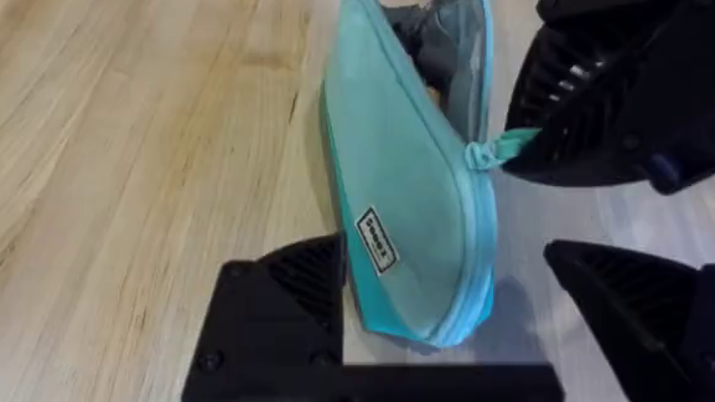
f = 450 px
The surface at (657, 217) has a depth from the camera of 327 mm.
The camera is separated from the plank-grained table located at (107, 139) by 296 mm.
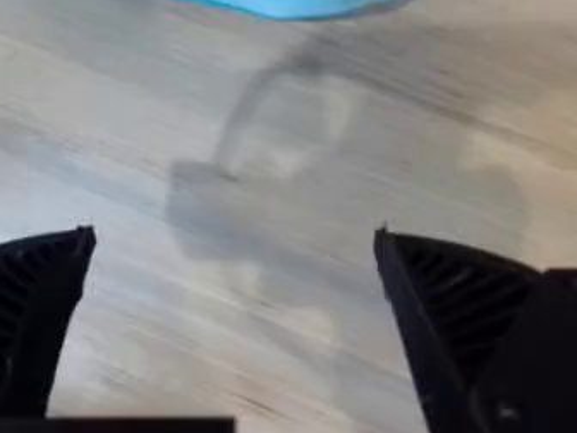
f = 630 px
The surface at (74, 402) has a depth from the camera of 395 mm.
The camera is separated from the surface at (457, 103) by 340 mm.
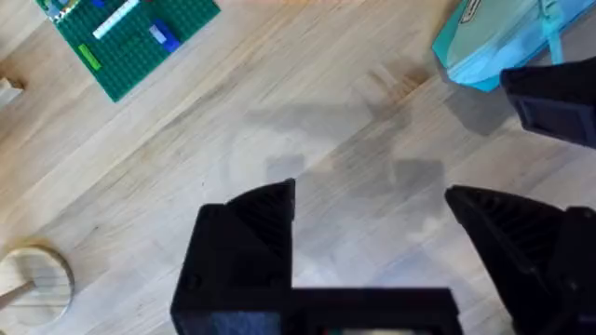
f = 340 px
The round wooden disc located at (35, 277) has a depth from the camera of 407 mm.
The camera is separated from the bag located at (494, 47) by 278 mm.
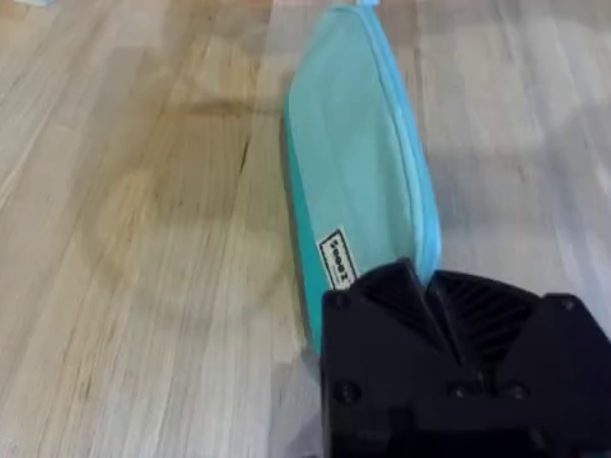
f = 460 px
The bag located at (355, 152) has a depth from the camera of 218 mm.
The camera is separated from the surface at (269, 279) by 283 mm.
